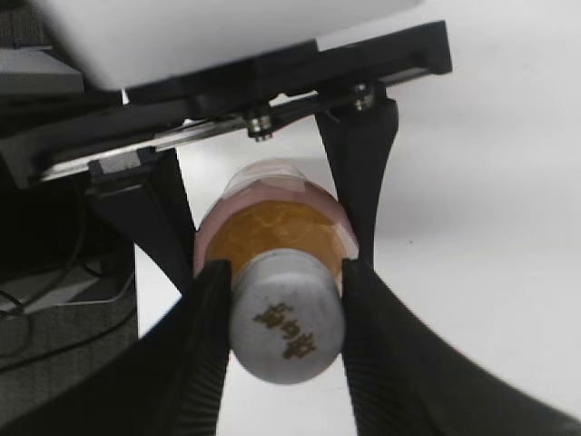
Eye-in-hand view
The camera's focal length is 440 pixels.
the spot at pixel x=508, y=377 range from camera: 35 cm.
the cap at x=286, y=330 camera depth: 11 cm.
depth to the spot at pixel x=413, y=138: 32 cm.
